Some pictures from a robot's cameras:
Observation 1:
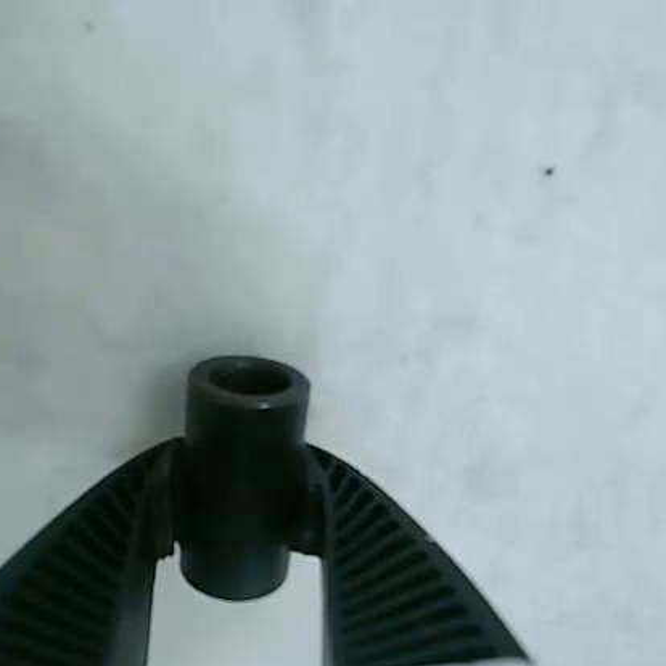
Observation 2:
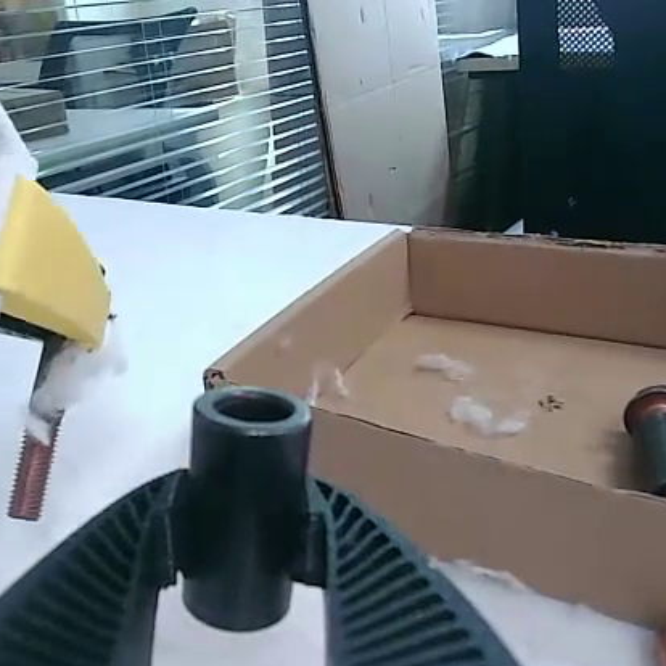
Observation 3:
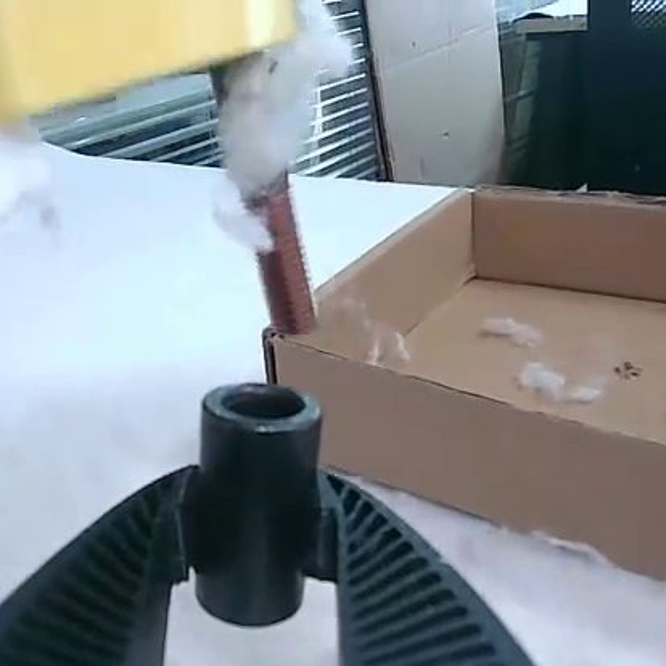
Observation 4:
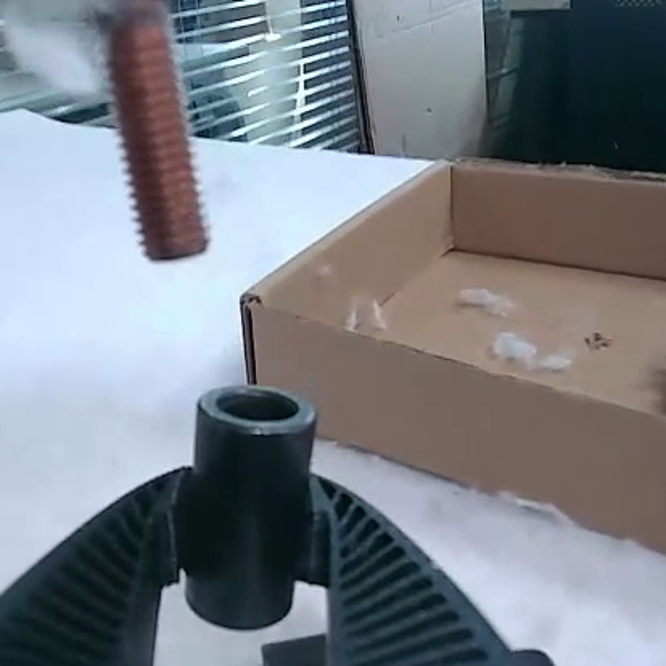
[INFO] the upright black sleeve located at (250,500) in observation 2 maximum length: 4 centimeters
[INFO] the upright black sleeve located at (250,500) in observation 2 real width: 2 centimeters
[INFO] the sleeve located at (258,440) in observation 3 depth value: 12 centimeters
